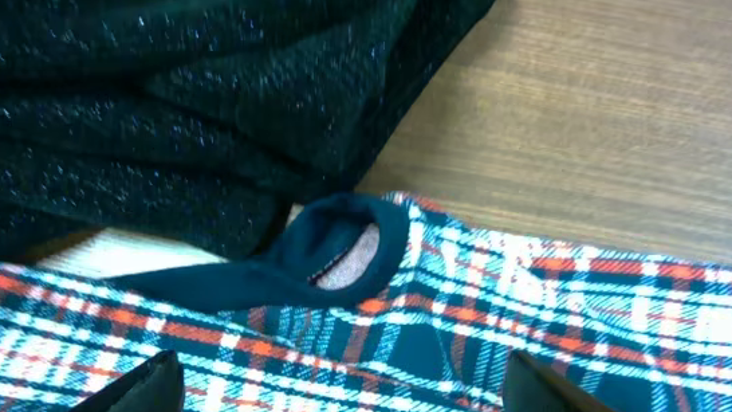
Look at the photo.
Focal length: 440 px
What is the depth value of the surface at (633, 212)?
approx. 20.0 centimeters
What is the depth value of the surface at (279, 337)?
approx. 16.5 centimeters
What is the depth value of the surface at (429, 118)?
approx. 20.5 centimeters
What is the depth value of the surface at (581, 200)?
approx. 19.9 centimeters
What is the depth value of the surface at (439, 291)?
approx. 17.5 centimeters
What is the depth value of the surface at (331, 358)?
approx. 16.5 centimeters
